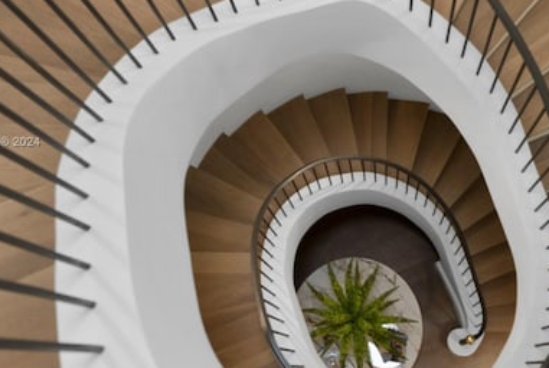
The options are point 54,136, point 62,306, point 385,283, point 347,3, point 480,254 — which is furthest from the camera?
point 385,283

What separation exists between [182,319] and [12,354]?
107cm

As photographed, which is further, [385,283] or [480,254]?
[385,283]

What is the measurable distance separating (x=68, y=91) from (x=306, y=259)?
18.7 ft

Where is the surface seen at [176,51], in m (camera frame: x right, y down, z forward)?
(-0.61, -0.84, 3.64)

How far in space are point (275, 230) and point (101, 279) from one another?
398 cm

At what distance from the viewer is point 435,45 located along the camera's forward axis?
4.02 m

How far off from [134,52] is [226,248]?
104 inches

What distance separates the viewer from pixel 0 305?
267 cm

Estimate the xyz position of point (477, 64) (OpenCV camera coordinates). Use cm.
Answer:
(148, -87, 408)

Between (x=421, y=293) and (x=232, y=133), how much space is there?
11.7ft

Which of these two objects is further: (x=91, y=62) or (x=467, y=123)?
(x=467, y=123)

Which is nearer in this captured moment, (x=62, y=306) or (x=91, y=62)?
(x=62, y=306)

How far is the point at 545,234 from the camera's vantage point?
4.22 meters

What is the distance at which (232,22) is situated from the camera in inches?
151

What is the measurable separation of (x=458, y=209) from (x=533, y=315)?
2.37 metres

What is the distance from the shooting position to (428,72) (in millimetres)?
4419

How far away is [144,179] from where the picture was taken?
3.41 m

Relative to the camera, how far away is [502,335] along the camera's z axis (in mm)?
6419

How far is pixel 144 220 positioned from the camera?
3.30 meters

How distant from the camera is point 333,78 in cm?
641

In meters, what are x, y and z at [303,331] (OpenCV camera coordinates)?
(0.33, 1.64, 6.64)

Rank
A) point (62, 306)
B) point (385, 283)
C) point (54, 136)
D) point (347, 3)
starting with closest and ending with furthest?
point (62, 306)
point (54, 136)
point (347, 3)
point (385, 283)
